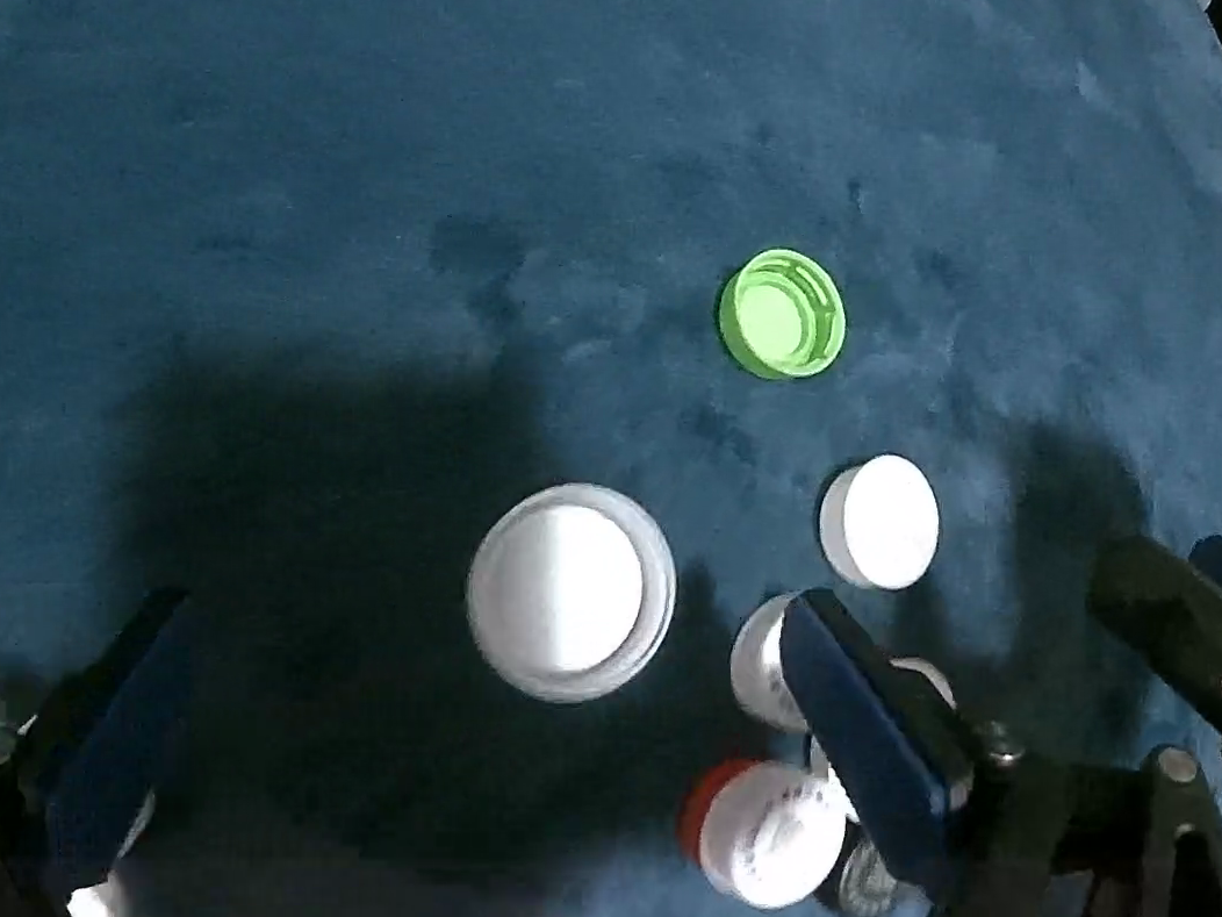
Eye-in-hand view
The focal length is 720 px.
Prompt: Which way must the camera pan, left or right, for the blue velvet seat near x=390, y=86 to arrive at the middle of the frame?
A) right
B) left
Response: B

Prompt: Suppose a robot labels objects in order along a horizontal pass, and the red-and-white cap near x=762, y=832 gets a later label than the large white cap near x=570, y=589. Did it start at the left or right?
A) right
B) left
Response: B

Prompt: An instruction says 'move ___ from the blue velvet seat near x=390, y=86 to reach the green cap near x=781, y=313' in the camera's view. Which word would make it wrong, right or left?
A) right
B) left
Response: B

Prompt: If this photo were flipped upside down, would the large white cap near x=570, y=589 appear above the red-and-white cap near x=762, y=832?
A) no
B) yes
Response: A

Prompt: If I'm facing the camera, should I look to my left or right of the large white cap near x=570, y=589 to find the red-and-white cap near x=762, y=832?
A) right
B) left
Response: B

